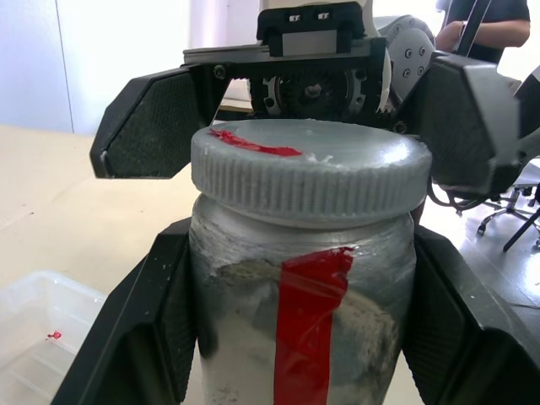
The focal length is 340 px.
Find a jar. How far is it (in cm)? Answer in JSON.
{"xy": [305, 259], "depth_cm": 6.0}
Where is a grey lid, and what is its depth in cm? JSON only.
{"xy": [355, 173], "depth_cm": 5.6}
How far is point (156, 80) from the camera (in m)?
0.08
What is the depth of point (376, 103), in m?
0.12
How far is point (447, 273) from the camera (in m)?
0.07
